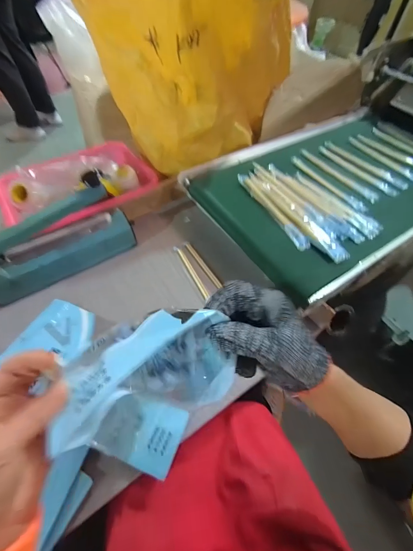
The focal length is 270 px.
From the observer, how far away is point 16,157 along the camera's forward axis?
171.0cm

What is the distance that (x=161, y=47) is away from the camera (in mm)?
503

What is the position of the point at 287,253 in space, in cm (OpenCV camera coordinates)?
(15.8, -4.2, 51.9)

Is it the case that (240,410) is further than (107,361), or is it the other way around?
(240,410)

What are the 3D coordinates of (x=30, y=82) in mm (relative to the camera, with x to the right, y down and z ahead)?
(-1094, -1198, 1651)

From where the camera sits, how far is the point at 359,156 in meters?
0.701

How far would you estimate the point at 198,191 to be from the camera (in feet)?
2.028

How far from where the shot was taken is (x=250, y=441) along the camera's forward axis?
472mm

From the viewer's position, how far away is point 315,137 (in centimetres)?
74.0

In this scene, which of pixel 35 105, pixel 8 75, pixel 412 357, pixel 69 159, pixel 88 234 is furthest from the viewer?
pixel 35 105

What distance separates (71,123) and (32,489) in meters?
2.290

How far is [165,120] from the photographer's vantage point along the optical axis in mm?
618

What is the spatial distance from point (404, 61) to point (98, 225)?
0.989 m

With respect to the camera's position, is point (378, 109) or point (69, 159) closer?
point (69, 159)

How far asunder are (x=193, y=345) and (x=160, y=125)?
22.78 inches

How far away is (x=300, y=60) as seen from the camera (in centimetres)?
76.3

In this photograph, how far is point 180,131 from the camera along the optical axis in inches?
24.71

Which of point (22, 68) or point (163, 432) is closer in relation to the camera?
point (163, 432)

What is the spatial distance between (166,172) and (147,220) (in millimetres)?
147

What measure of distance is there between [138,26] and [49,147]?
177.0 cm

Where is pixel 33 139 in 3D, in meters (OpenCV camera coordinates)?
(-1.178, -0.928, 1.813)

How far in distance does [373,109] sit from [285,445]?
0.963 m

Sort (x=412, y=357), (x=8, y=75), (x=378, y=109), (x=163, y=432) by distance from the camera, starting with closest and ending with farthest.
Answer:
(x=163, y=432)
(x=378, y=109)
(x=412, y=357)
(x=8, y=75)
